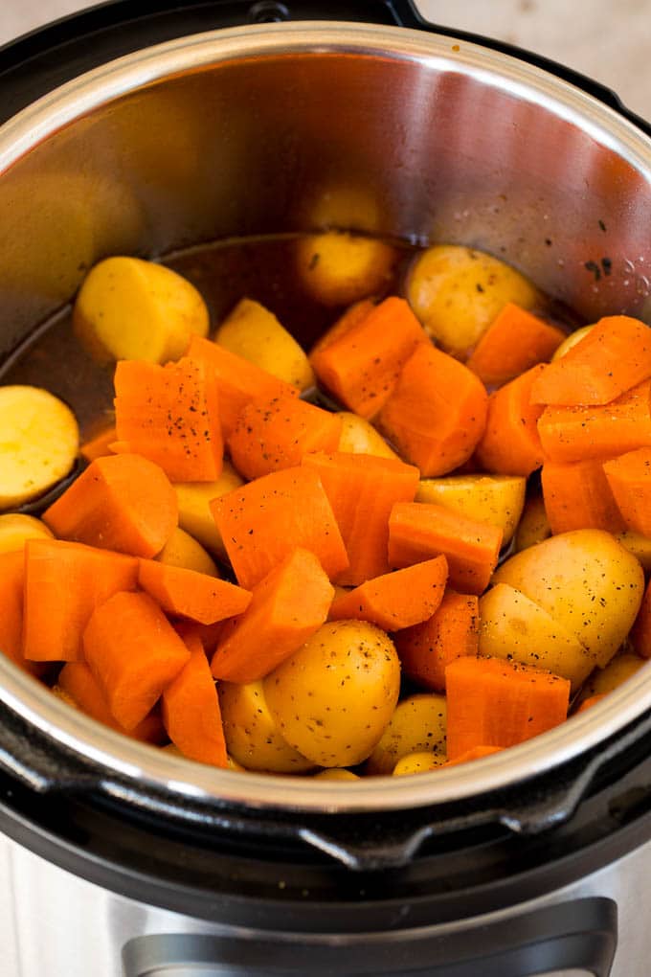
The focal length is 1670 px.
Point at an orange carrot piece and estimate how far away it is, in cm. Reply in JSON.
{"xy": [133, 654], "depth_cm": 50.5}
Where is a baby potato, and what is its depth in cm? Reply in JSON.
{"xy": [336, 692], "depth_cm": 50.2}
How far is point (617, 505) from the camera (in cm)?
55.7
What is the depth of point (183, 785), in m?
0.431
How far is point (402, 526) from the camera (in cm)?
54.6
